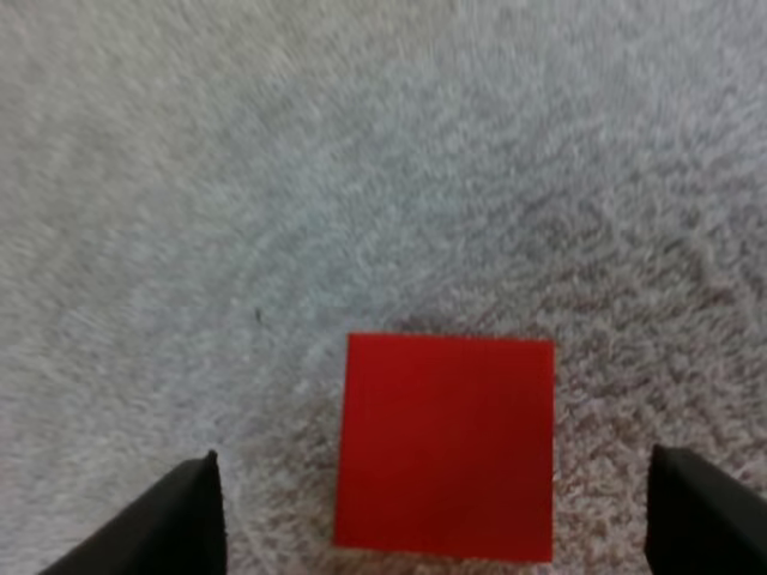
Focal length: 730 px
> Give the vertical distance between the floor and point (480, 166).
0.0 in
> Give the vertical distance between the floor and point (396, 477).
1.5 in
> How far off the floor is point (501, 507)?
1.5 in
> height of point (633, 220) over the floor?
0.0 in
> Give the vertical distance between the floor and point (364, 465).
1.5 in
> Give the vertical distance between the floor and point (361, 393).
1.5 in
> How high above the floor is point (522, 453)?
1.5 in
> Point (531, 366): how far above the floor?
1.5 in
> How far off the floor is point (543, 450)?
1.5 in
